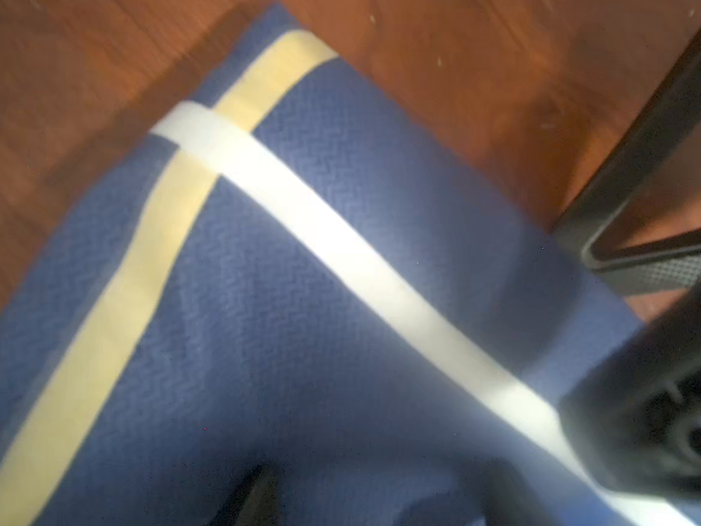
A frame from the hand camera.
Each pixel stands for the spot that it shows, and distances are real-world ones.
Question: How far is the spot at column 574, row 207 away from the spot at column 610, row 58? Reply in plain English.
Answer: They're about 2.6 inches apart.

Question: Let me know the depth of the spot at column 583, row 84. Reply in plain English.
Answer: Its depth is about 5.1 inches.

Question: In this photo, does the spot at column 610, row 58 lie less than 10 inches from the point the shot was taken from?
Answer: yes

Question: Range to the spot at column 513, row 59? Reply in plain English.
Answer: Estimated at 4.9 inches.

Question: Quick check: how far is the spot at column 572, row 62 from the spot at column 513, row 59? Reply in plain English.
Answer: Approximately 0.9 inches.

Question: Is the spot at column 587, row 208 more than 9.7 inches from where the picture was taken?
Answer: no

